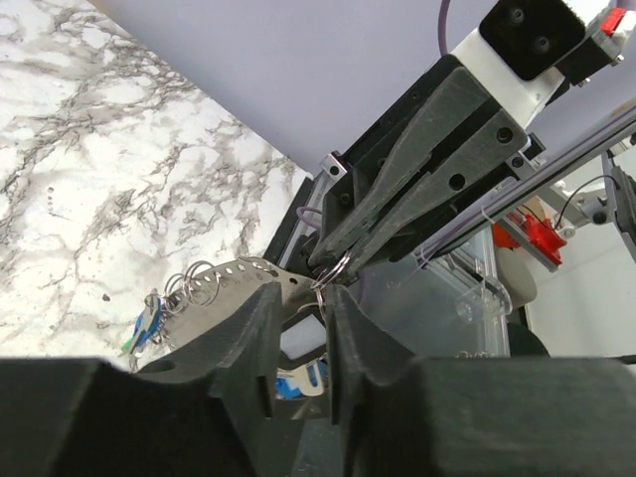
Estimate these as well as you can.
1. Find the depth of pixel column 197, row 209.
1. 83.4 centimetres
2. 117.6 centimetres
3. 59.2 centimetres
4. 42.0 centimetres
3. 59.2 centimetres
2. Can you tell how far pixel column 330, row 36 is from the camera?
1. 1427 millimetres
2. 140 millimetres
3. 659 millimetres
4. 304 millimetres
3. 659 millimetres
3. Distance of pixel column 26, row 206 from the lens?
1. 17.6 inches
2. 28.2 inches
1. 17.6 inches
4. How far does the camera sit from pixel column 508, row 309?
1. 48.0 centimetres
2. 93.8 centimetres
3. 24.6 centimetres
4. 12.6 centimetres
2. 93.8 centimetres
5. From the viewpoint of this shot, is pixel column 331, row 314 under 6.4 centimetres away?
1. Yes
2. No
2. No
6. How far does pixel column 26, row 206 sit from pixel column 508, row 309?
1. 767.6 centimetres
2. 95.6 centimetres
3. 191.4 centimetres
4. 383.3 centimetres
2. 95.6 centimetres
